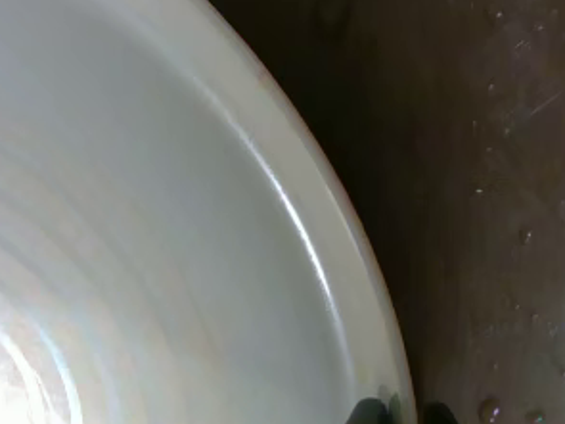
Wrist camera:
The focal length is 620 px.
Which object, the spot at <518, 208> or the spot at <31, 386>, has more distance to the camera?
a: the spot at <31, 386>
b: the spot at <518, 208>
a

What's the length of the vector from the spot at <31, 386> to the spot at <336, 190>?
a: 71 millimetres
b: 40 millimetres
a

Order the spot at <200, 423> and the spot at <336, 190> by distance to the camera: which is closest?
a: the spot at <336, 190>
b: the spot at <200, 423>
a

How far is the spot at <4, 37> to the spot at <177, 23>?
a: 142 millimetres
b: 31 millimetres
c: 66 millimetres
b

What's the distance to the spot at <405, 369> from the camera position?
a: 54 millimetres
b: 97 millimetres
b

